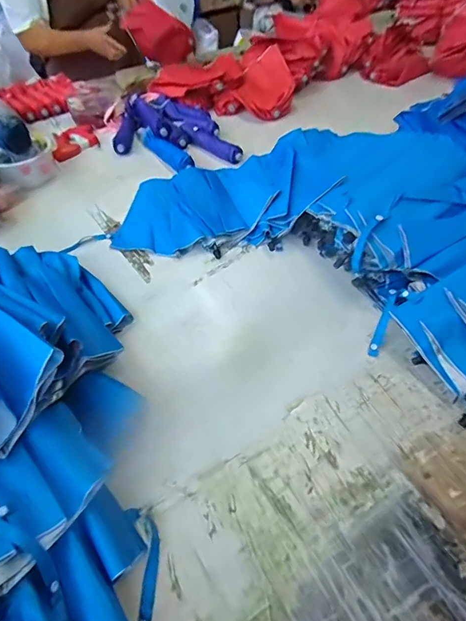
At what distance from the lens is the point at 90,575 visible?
0.409m

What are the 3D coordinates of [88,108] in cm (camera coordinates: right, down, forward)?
(-46.7, -64.9, 118.2)

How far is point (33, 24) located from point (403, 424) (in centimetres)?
174.8

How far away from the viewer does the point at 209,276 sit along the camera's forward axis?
771 mm

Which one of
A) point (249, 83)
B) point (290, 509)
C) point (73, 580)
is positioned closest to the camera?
point (73, 580)

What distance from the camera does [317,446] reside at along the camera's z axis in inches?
21.82

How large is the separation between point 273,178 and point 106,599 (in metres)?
0.844

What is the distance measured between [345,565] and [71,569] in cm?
32.5

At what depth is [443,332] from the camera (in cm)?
61.8

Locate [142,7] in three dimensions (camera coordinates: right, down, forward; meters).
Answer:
(-0.337, -1.128, 1.382)

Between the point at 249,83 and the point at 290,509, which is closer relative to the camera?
the point at 290,509

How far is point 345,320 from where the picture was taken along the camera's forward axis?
0.705 m

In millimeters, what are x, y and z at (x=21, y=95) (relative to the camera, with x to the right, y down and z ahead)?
(-779, -789, 1341)

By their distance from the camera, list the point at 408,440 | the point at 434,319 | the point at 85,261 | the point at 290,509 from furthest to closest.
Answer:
the point at 85,261
the point at 434,319
the point at 408,440
the point at 290,509

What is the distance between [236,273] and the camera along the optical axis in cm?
78.3

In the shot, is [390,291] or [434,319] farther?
[390,291]

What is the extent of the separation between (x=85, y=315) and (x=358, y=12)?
7.976 ft

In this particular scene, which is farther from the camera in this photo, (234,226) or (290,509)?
(234,226)

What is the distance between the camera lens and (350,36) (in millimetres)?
1572

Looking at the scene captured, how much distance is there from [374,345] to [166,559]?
462 mm

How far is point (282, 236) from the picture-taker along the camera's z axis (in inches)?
32.57

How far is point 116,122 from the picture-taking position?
124.1 cm

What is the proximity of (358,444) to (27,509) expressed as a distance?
446 millimetres
